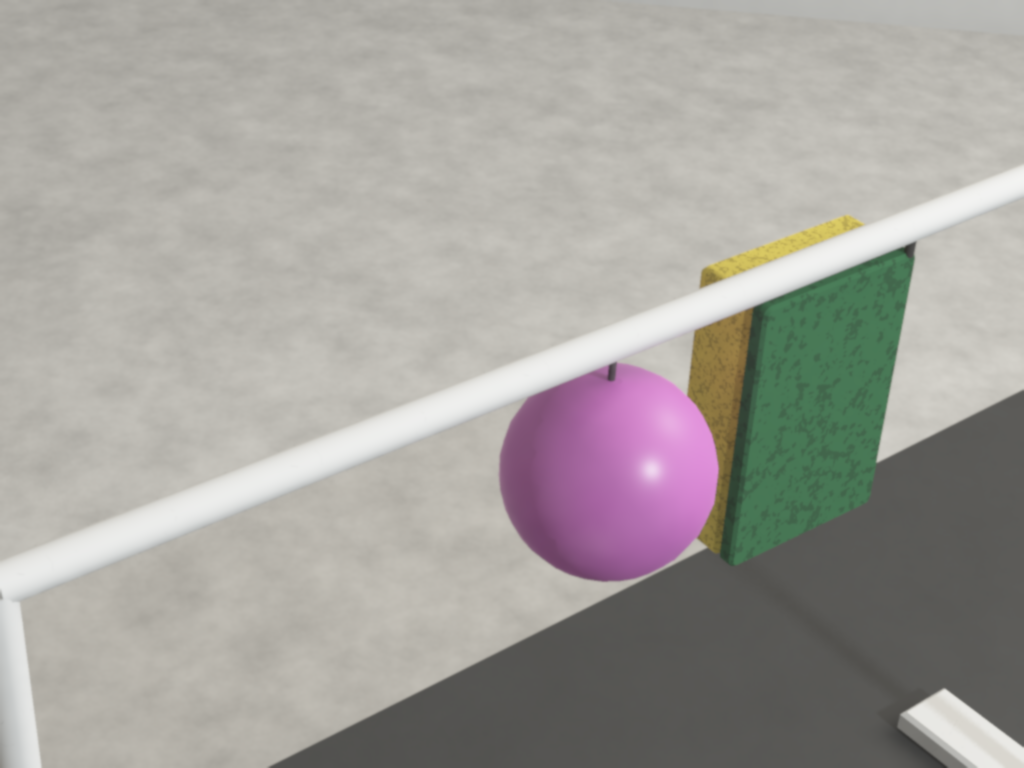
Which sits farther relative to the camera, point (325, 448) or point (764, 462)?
point (764, 462)

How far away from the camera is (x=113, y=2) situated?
9.918ft

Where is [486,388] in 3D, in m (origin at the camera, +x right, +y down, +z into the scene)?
(-0.006, 0.001, 0.436)

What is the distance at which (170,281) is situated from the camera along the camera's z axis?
231.6cm

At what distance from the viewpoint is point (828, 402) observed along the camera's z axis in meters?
0.54

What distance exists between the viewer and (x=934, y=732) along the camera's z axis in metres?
0.84

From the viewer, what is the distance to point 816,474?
1.806 feet

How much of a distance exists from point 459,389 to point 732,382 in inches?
4.42

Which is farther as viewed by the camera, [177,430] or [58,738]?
[177,430]

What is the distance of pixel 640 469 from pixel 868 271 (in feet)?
0.34

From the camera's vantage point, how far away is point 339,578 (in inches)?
73.33

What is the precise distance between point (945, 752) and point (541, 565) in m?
1.07

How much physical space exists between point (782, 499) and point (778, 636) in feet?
1.23

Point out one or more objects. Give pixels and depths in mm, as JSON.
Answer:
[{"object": "ball", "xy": [608, 474], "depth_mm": 456}]

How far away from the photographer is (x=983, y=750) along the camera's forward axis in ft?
2.73

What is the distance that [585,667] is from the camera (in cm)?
88.2

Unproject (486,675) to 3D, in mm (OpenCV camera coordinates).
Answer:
(-12, 137, 874)

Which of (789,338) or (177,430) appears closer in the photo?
(789,338)
